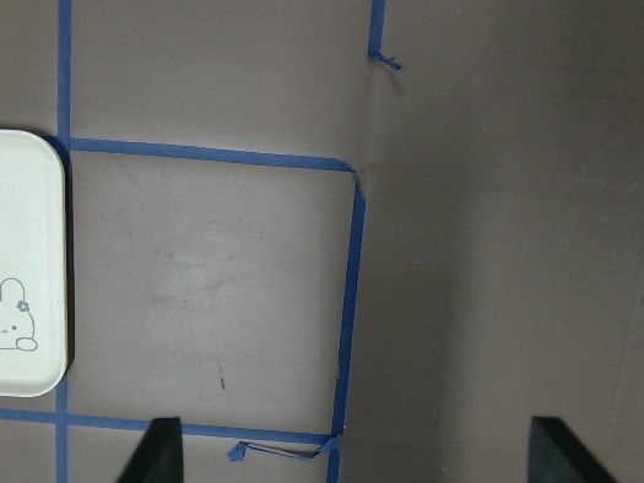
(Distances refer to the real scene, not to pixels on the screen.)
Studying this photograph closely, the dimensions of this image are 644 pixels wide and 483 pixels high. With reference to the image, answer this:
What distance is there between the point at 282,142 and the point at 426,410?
25.8cm

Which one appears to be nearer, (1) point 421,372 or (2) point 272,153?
(2) point 272,153

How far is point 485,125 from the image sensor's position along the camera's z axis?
446mm

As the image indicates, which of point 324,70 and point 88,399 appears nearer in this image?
point 324,70

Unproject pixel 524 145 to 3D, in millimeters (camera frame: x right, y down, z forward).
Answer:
(160, -76, 449)

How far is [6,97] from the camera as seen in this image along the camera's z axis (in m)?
0.441

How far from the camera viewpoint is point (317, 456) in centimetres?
50.3

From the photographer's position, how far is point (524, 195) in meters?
0.457

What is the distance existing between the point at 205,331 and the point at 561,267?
299 mm

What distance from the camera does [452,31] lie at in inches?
16.97

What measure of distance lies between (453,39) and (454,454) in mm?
347

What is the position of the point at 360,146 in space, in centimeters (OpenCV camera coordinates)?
(3.0, -7.5, 44.9)

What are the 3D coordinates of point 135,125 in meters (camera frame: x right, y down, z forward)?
(-0.147, -0.092, 0.446)

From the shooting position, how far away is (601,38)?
43.2 centimetres

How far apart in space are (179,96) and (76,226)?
0.447ft

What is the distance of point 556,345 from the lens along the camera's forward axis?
48.2cm

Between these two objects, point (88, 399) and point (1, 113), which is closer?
point (1, 113)

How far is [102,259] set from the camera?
0.467m

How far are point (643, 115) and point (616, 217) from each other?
82 mm

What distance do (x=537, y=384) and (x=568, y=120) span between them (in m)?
0.221

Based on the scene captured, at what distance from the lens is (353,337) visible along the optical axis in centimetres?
48.1
